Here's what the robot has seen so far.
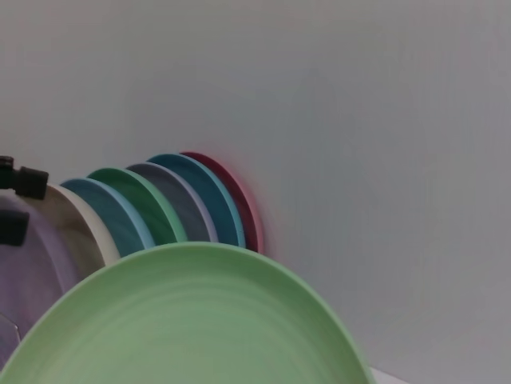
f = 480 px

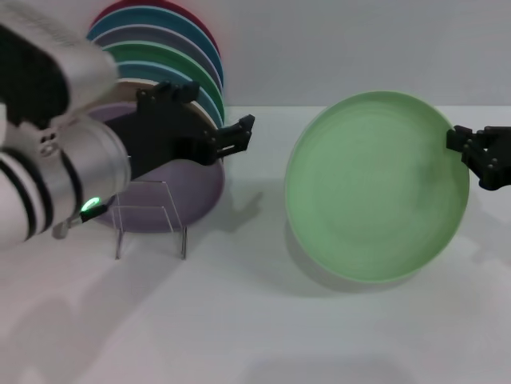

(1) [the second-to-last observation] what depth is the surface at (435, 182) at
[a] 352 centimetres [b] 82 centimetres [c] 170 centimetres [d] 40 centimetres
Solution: d
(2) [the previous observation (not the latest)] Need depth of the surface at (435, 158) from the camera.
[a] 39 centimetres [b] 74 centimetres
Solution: a
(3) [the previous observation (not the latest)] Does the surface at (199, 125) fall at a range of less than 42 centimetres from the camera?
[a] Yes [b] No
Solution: b
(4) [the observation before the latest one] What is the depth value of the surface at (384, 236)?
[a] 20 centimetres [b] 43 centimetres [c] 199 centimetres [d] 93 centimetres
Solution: b
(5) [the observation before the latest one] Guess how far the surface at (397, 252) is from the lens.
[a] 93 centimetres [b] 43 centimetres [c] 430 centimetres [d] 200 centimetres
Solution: b
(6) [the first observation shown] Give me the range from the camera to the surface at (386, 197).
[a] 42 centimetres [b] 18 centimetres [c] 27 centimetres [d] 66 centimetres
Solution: a
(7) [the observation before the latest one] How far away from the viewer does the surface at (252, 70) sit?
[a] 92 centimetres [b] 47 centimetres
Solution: b
